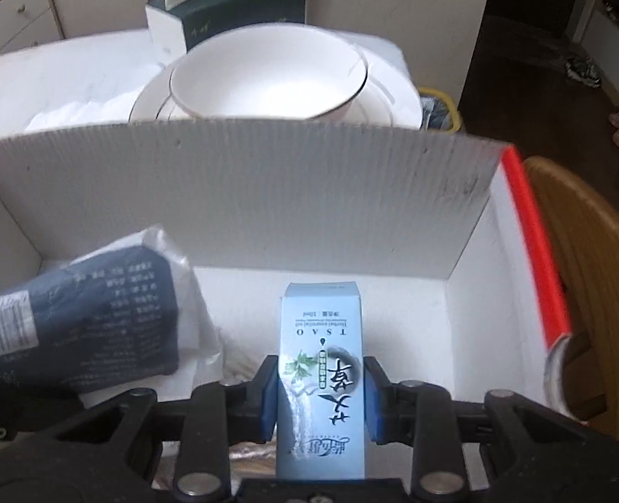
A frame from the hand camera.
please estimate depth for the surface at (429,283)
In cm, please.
around 24.0 cm
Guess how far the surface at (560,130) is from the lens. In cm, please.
around 158.0 cm
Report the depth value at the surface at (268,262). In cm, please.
around 23.9 cm
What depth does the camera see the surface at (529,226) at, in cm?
around 13.5 cm
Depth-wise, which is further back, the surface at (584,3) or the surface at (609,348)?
the surface at (584,3)
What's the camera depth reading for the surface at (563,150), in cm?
around 149.9 cm
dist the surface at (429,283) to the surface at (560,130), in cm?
around 181.4 cm
